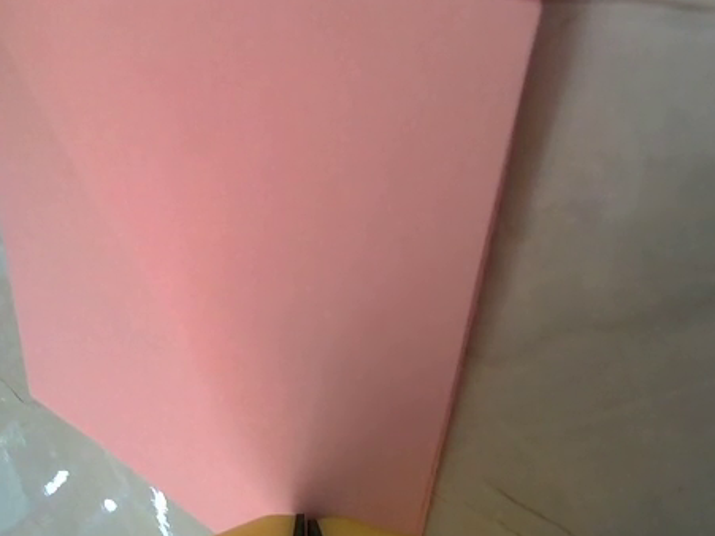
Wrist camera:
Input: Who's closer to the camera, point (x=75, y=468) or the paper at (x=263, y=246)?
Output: the paper at (x=263, y=246)
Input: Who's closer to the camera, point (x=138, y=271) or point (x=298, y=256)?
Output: point (x=298, y=256)
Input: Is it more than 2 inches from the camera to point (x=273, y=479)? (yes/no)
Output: yes
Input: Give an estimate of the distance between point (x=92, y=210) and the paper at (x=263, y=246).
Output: 1.4 inches
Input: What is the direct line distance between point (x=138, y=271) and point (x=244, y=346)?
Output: 0.9 inches
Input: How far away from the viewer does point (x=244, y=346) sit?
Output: 3.3 inches
